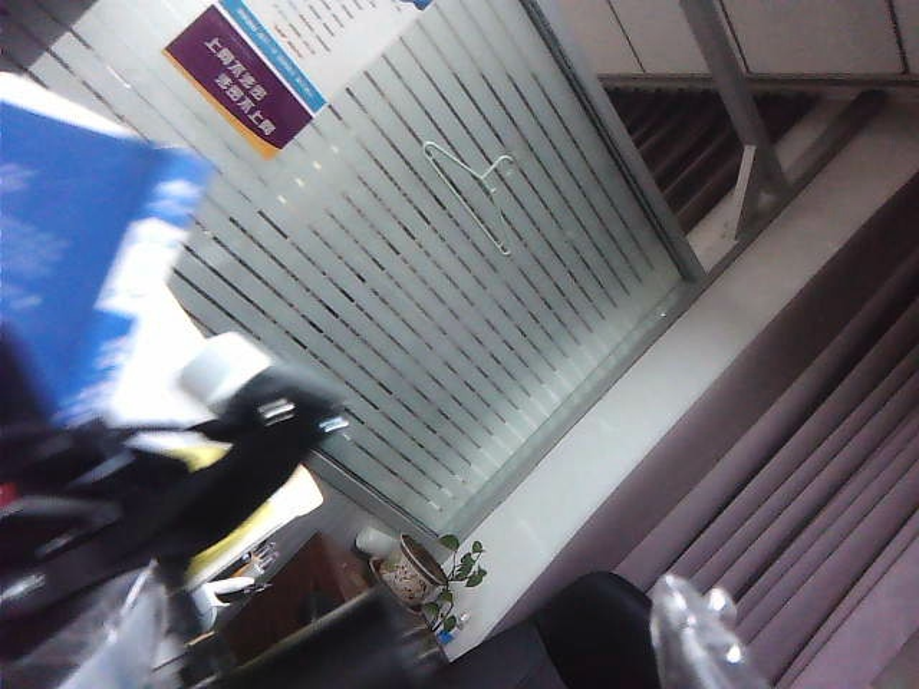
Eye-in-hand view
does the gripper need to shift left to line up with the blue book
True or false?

true

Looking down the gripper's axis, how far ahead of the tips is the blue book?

approx. 7.1 inches

